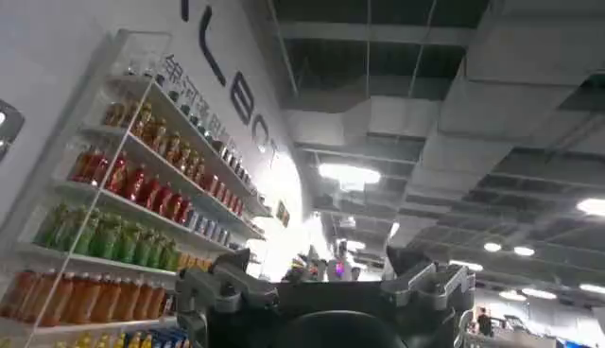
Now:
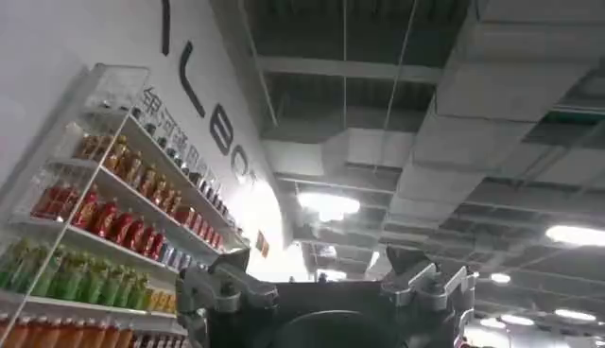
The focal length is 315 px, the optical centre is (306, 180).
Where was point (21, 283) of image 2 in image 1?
[63, 241]
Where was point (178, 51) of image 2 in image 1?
[197, 16]
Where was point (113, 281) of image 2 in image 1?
[145, 243]
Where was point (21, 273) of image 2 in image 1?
[63, 233]
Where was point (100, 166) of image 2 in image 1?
[128, 133]
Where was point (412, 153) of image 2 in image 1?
[437, 122]
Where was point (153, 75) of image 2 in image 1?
[174, 41]
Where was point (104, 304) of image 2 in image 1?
[138, 264]
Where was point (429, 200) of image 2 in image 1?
[453, 170]
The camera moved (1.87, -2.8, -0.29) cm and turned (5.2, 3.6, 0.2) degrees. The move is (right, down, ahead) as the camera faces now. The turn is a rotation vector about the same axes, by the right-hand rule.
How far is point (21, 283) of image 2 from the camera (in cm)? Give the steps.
Same point in image 1: (63, 241)
Lens distortion: small
Without the rotation = (63, 241) rotated by (-5.2, -3.6, -0.2) degrees = (24, 276)
Parallax in y = 276 - 283 = -7 px, too small to triangulate
Depth ≈ 135.1 cm
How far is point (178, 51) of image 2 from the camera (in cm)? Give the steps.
Same point in image 1: (197, 16)
Lens distortion: small
Without the rotation = (197, 16) rotated by (-5.2, -3.6, -0.2) degrees = (179, 48)
Parallax in y = 48 - 51 = -3 px, too small to triangulate
Depth ≈ 268.6 cm
